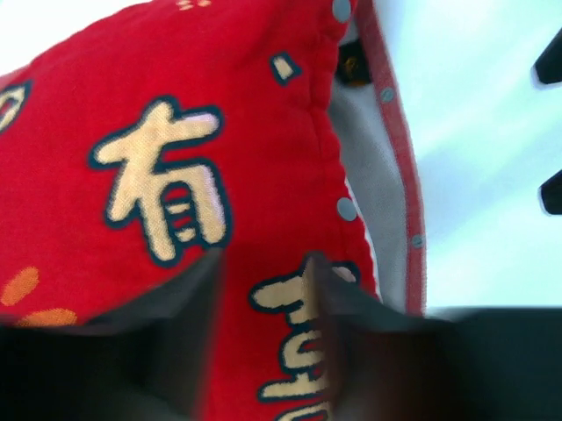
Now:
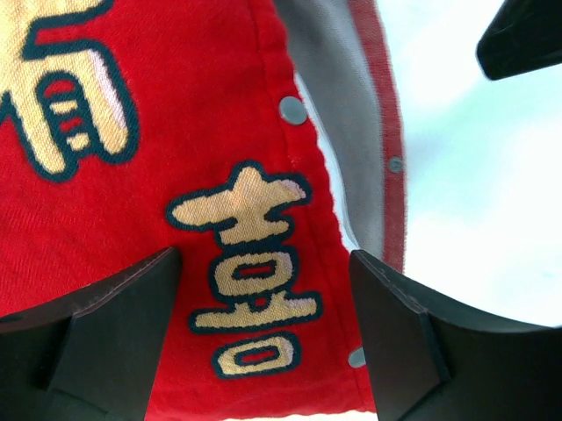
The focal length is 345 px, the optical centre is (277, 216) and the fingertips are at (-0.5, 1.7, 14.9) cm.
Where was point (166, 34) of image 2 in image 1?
[258, 155]
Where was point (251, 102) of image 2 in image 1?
[316, 204]
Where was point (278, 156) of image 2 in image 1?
[336, 247]
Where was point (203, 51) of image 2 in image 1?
[283, 166]
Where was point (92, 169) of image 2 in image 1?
[194, 257]
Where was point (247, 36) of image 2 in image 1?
[313, 152]
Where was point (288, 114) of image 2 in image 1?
[343, 212]
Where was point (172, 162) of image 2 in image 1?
[257, 253]
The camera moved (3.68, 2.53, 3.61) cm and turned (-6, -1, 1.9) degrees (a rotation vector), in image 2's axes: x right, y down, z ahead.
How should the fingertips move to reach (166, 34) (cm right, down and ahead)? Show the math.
Same point in image 1: (258, 155)
Lens distortion: small
With the camera's turn undone = (258, 155) rotated by (6, 1, -1.9) degrees = (261, 118)
Disparity in x = 261 - 166 = 95 px
Pixels from centre = 261 - 277 = -16 px
Depth = (focal length * move right - pixels from centre * move ahead) / disparity = (345 * 3.68 - (-16) * 3.61) / 95 = (1269.6 - (-57.76)) / 95 = 1327.36 / 95 = 14.0 cm
Right of the camera = (x - centre x) * depth / focal length = (166 - 277) * 14.0 / 345 = -4.5 cm
Down from the camera = (y - centre y) * depth / focal length = (34 - 216) * 14.0 / 345 = -7.4 cm
From the fingertips = (right, down, depth) - fingertips = (-4.5, -7.4, 14.0) - (-0.5, 1.7, 14.9) = (-4.0, -9.1, -0.9) cm
Between the fingers? no
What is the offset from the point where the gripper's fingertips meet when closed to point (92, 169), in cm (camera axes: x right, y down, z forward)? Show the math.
Same point in image 1: (194, 257)
Lens distortion: small
With the camera's turn undone = (194, 257) rotated by (6, 1, -1.9) degrees = (202, 223)
Disparity in x = 202 - 92 = 110 px
Pixels from centre = 202 - 277 = -75 px
Depth = (focal length * move right - pixels from centre * move ahead) / disparity = (345 * 3.68 - (-75) * 3.61) / 110 = (1269.6 - (-270.75)) / 110 = 1540.35 / 110 = 14.0 cm
Right of the camera = (x - centre x) * depth / focal length = (92 - 277) * 14.0 / 345 = -7.5 cm
Down from the camera = (y - centre y) * depth / focal length = (169 - 216) * 14.0 / 345 = -1.9 cm
From the fingertips = (right, down, depth) - fingertips = (-7.5, -1.9, 14.0) - (-0.5, 1.7, 14.9) = (-7.0, -3.6, -0.9) cm
Between the fingers? no
